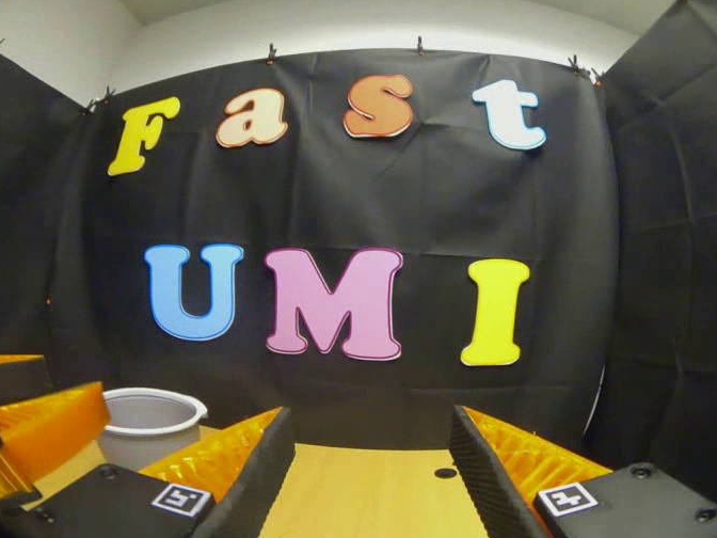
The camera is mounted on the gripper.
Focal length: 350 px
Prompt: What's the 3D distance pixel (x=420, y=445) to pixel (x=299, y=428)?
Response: Approx. 37.7 centimeters.

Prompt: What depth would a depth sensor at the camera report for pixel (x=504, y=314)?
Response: Approx. 86.7 centimeters.

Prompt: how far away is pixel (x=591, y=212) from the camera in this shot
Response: Approx. 78.5 centimeters.

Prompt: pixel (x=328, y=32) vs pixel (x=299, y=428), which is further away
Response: Pixel (x=328, y=32).

